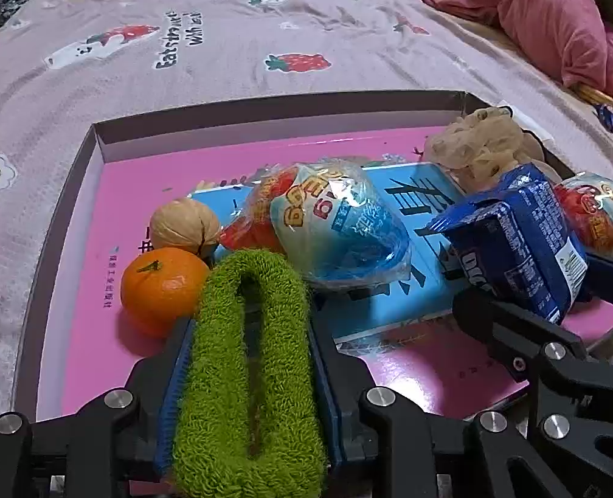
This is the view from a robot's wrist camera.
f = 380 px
Depth of the green terry scrunchie at column 251, row 397 from the viewer (centimetres)? Return JSON.
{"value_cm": 8.9}
how far away is the wrapped toy egg at column 335, row 227 from the camera in this shot
(in centimetres) Return JSON.
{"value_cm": 13.1}
Is the surface at column 357, row 222 at less than 6.4 centimetres from the camera? Return JSON.
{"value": false}
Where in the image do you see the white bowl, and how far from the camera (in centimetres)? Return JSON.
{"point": null, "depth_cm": null}
Tell me which of the surface at column 505, row 312 and the walnut at column 185, row 227 sits nearer to the lens. Return JSON.
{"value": "surface at column 505, row 312"}
Point to an orange mandarin. Return JSON.
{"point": [162, 291]}
